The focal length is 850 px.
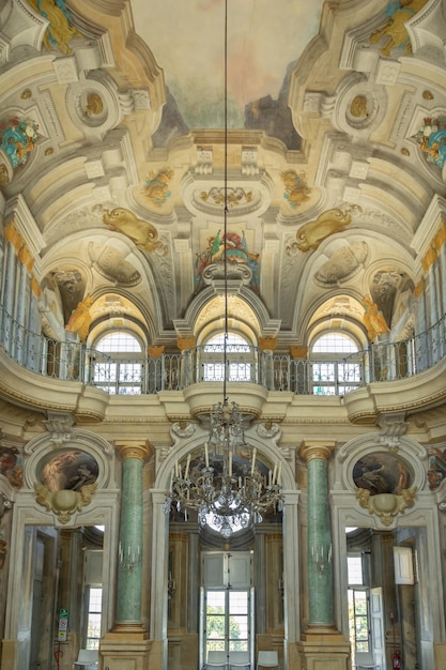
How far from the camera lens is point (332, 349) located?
18.9m

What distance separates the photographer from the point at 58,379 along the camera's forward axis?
48.8 ft

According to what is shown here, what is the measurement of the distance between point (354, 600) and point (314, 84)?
40.4 feet

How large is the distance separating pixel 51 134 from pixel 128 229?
3123mm

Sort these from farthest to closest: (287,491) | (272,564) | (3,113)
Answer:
(272,564) → (287,491) → (3,113)

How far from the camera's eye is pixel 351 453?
15711mm

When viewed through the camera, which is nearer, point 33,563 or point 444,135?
point 444,135

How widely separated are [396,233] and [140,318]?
5791mm

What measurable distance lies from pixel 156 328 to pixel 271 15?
7018 mm

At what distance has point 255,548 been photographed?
20.5 meters

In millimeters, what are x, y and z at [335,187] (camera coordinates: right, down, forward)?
(2106, -2758, 15875)

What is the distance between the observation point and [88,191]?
1567 cm

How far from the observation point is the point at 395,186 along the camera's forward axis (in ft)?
50.3

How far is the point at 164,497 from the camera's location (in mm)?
15570

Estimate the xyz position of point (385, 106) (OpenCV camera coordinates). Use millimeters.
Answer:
(2677, -3760, 13938)

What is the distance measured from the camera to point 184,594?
1989 centimetres

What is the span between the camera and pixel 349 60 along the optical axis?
13.2 m

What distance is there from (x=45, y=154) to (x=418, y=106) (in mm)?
6273

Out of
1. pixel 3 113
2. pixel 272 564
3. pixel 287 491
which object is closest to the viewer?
pixel 3 113

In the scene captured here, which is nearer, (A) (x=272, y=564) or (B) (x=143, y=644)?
(B) (x=143, y=644)

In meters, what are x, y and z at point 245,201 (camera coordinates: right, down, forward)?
(0.44, -2.60, 16.50)

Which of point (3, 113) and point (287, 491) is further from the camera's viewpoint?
point (287, 491)

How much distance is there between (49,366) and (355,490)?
259 inches
